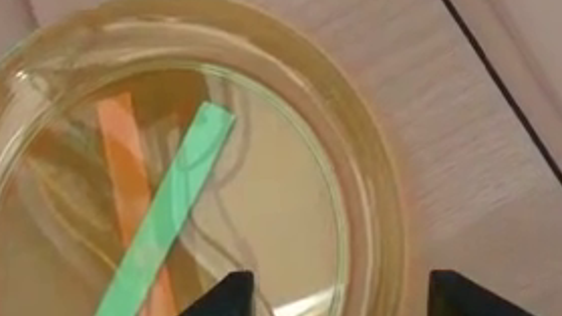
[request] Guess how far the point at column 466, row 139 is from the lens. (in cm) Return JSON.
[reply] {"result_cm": 17.8}
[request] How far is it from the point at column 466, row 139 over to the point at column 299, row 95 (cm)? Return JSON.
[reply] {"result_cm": 4.8}
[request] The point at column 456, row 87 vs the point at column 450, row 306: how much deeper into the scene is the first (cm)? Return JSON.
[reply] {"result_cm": 9.0}
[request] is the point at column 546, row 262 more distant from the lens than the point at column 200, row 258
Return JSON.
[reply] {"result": false}
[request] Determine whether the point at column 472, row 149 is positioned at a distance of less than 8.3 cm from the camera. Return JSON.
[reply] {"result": false}
